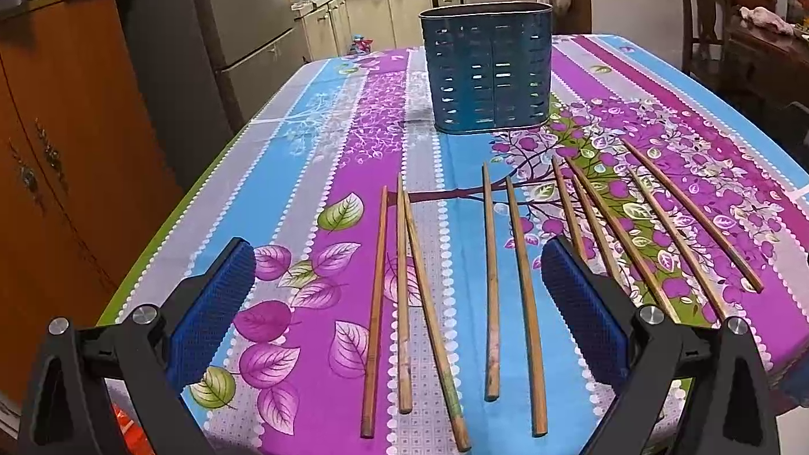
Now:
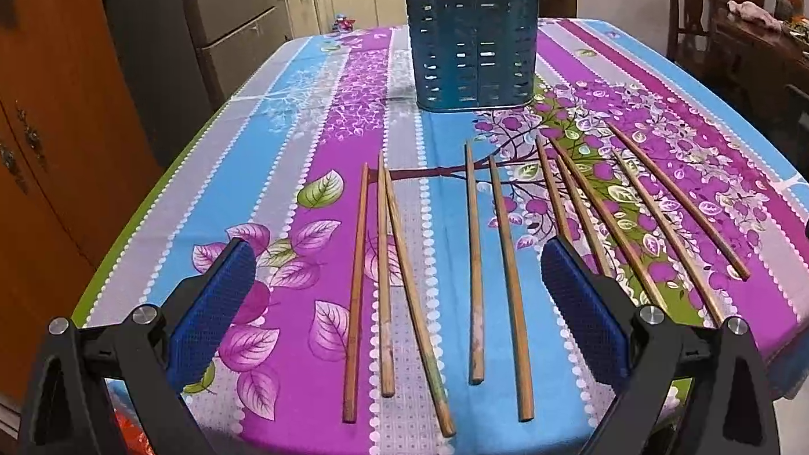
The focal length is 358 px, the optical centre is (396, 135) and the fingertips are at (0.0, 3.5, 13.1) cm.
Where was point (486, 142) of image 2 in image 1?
[503, 163]
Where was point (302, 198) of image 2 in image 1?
[322, 221]
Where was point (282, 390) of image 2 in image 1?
[302, 406]
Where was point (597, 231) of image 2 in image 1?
[612, 249]
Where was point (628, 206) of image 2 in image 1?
[643, 224]
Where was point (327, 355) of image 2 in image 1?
[347, 373]
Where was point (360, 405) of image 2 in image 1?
[378, 421]
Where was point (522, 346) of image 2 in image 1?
[536, 363]
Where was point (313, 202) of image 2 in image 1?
[333, 224]
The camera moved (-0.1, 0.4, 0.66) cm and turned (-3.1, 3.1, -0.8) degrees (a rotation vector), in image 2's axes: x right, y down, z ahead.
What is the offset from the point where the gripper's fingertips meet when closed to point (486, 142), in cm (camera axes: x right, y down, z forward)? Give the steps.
In image 1: (503, 163)
Lens distortion: small
Corrected for the turn = (503, 163) rotated by (3.1, -3.1, 0.8) degrees = (482, 145)
Shift in x = 482 - 486 = -4 px, too small to triangulate
Estimated depth: about 35.6 cm
Right of the camera: about 9.2 cm
Down from the camera: about 0.7 cm
From the fingertips = (right, down, depth) - fingertips = (9.2, 0.7, 35.6) - (0.0, 3.5, 13.1) = (9.2, -2.8, 22.5) cm
Between the fingers? no
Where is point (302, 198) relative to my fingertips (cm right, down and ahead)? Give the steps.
In image 1: (322, 221)
Lens distortion: small
Corrected for the turn = (322, 221) rotated by (3.1, -3.1, 0.8) degrees = (301, 201)
Shift in y = 201 - 198 = 3 px, too small to triangulate
Estimated depth: about 31.3 cm
Right of the camera: about -8.5 cm
Down from the camera: about 5.7 cm
From the fingertips = (right, down, depth) - fingertips = (-8.5, 5.7, 31.3) - (0.0, 3.5, 13.1) = (-8.5, 2.2, 18.2) cm
Between the fingers? no
